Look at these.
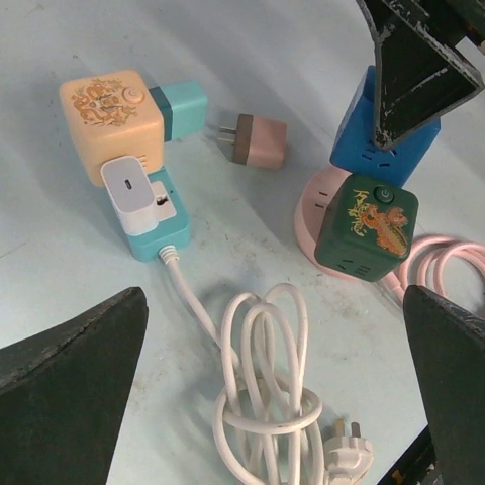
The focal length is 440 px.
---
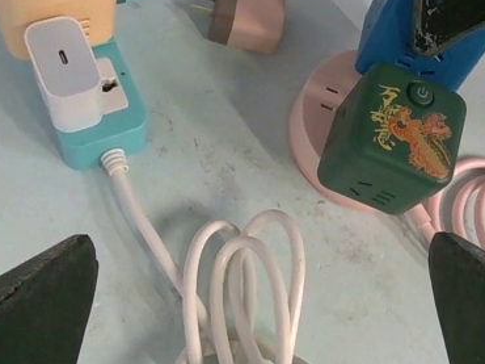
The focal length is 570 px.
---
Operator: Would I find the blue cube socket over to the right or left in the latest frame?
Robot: right
